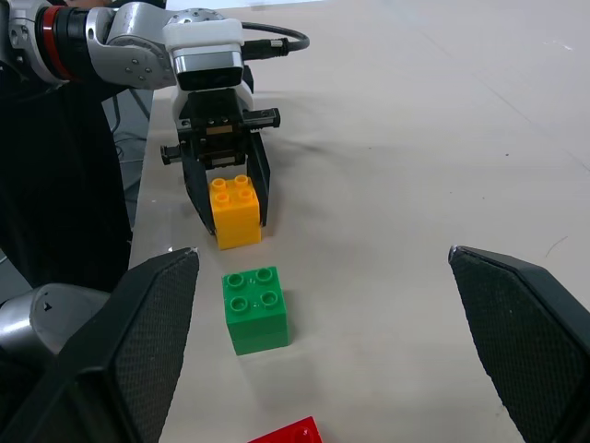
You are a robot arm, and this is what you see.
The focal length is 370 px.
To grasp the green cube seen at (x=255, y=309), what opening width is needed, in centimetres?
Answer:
I'd say 3.1cm.
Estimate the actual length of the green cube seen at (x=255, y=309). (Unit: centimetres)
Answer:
It measures roughly 4.5cm.
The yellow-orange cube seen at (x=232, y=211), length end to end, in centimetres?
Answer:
4.7cm, roughly.
